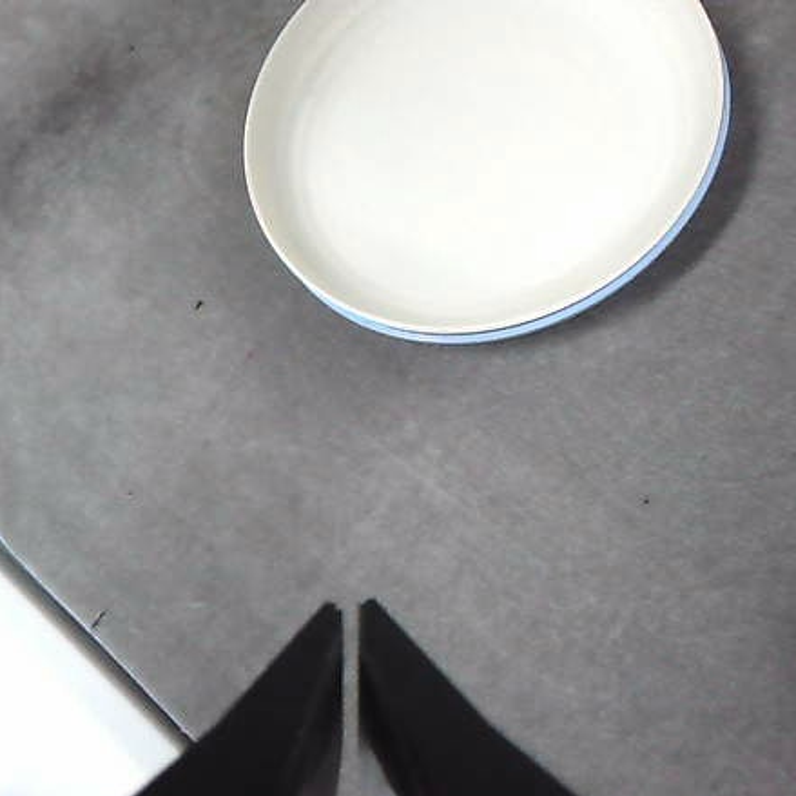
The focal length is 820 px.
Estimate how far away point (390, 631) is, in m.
0.11
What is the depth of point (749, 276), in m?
0.32
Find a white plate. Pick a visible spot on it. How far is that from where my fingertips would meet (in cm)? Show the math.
Where the fingertips would meet: at (352, 628), depth ≈ 12.3 cm
White plate: at (470, 167), depth ≈ 37.1 cm
Ahead = object depth - fingertip depth = 37.1 - 12.3 = 24.8 cm
Right of the fingertips ≈ 5.5 cm
Down from the fingertips ≈ -15.0 cm
Total distance = √(ahead² + right² + down²) = √(24.8² + 5.5² + (-15.0)²) = 29.5 cm
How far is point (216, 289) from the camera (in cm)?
40.8
